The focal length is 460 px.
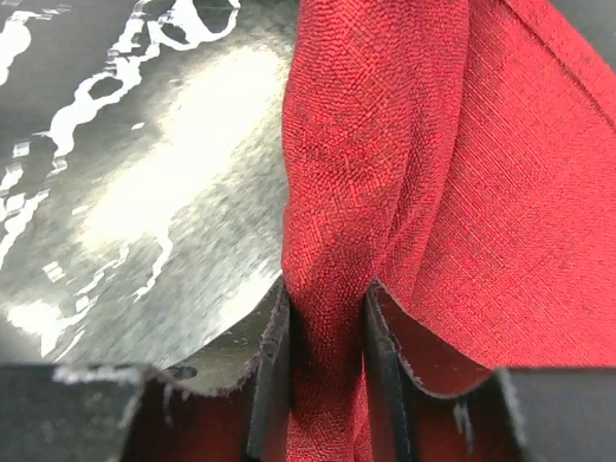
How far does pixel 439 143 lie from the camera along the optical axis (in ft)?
0.442

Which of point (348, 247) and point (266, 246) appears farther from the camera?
point (266, 246)

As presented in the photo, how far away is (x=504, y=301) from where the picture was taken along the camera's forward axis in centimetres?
15.7

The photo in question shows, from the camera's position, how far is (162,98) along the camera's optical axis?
0.540ft

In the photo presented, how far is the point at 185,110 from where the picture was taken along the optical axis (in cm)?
16.4

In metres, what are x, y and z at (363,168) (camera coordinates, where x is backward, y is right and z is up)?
(-0.115, 0.014, 0.016)

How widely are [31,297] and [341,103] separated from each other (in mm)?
146

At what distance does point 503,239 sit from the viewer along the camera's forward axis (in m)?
0.154

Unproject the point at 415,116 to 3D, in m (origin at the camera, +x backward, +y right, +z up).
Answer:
(-0.122, 0.029, 0.031)

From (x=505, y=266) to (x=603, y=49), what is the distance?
79 millimetres

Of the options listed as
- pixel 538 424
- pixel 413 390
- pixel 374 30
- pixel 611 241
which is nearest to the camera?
pixel 538 424

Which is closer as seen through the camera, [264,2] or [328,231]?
[328,231]

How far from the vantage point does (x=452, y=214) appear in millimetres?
154

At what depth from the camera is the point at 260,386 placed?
73 mm

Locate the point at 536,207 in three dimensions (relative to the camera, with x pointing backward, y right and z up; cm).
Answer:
(-15.2, 7.7, 0.8)

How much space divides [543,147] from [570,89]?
2.0 cm

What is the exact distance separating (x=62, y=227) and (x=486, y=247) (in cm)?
15.4

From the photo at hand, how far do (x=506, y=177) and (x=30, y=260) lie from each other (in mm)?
176

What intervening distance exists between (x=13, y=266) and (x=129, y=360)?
2.23 inches

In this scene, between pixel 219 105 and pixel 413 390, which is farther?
pixel 219 105

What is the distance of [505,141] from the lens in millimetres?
149

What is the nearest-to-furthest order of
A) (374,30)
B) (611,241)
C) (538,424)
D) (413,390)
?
(538,424)
(413,390)
(374,30)
(611,241)

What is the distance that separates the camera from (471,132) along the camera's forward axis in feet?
0.489
